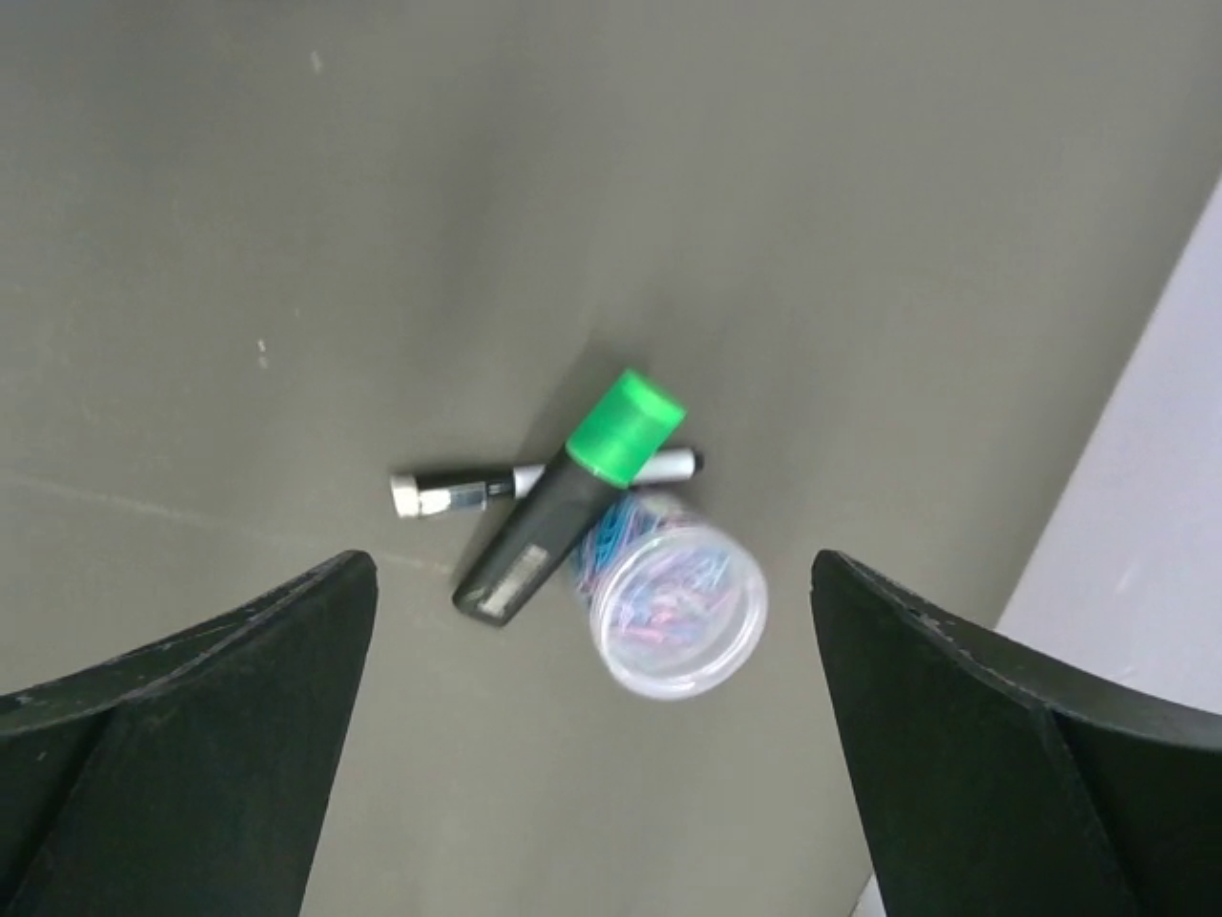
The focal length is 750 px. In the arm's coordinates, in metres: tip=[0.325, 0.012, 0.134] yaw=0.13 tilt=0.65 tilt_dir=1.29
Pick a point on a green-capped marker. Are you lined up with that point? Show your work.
Green-capped marker: at (566, 505)
Where the gripper would land, going straight down: (494, 428)
Error right in the image ≈ 0.018 m
Error up in the image ≈ -0.021 m
Image right, in the arm's axes = (cos(yaw), sin(yaw)) = (cos(0.13), sin(0.13)) = (0.992, 0.130)
Image up, in the arm's axes = (-sin(yaw), cos(yaw)) = (-0.130, 0.992)
Move = error right * image right + error up * image up = 0.018 * (0.992, 0.130) + (-0.021) * (-0.130, 0.992) = (0.021, -0.018) m
Goal = tip + move = (0.325, 0.012) + (0.021, -0.018) = (0.346, -0.006) m
Distance to move = sqrt(0.021^2 + (-0.018)^2) = 0.028 m
Lined up (within 0.02 m)? 0.028 >= 0.02, so no
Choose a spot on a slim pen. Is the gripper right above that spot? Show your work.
Slim pen: at (442, 490)
Where the gripper would land, going straight down: (494, 428)
Error right in the image ≈ -0.020 m
Error up in the image ≈ -0.017 m
Image right, in the arm's axes = (cos(yaw), sin(yaw)) = (cos(0.13), sin(0.13)) = (0.992, 0.130)
Image up, in the arm's axes = (-sin(yaw), cos(yaw)) = (-0.130, 0.992)
Move = error right * image right + error up * image up = -0.020 * (0.992, 0.130) + (-0.017) * (-0.130, 0.992) = (-0.018, -0.019) m
Goal = tip + move = (0.325, 0.012) + (-0.018, -0.019) = (0.307, -0.007) m
Distance to move = sqrt((-0.018)^2 + (-0.019)^2) = 0.026 m
Lined up (within 0.02 m)? 0.026 >= 0.02, so no
